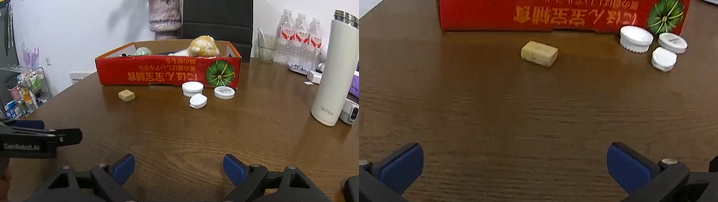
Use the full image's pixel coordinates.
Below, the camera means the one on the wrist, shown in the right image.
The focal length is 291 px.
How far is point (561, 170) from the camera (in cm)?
18.7
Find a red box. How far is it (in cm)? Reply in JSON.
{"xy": [559, 8], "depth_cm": 31.9}
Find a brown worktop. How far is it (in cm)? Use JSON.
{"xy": [481, 108], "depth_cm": 23.4}
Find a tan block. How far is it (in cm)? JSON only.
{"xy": [538, 54], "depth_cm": 28.3}
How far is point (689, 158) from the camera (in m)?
0.20
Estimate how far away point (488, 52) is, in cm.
30.4
